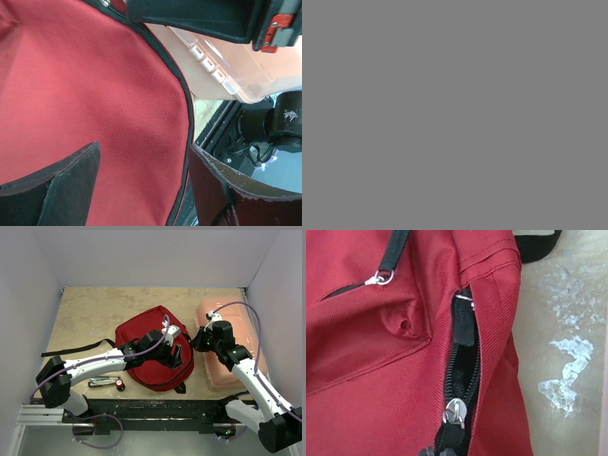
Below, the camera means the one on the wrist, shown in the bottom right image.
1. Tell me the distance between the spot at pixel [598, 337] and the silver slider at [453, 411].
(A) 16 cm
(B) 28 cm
(A) 16 cm
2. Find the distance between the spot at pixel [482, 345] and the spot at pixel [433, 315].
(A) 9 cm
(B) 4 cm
(B) 4 cm
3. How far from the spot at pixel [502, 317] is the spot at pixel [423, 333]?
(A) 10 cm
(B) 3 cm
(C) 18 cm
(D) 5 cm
(D) 5 cm
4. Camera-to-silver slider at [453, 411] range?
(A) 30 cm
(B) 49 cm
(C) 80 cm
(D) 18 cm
(D) 18 cm
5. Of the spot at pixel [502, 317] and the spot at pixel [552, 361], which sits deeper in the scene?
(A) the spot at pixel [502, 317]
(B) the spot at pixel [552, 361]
(B) the spot at pixel [552, 361]
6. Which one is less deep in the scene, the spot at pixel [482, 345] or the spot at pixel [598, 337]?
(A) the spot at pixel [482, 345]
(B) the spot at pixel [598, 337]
(A) the spot at pixel [482, 345]
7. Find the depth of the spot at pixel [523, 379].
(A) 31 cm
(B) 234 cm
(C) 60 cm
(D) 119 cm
(A) 31 cm
